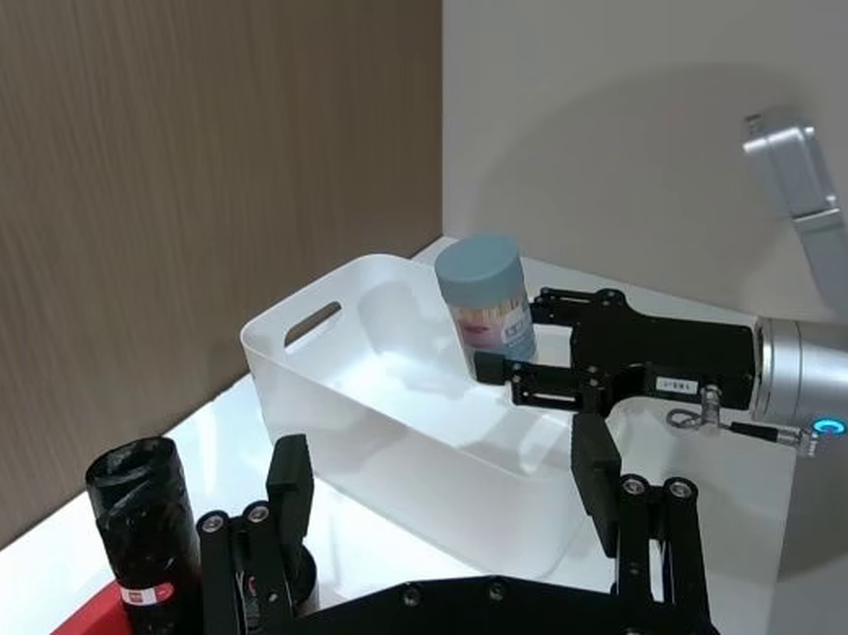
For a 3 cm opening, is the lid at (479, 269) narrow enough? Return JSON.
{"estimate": false}
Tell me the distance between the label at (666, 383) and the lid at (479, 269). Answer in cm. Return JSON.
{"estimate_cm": 11.9}
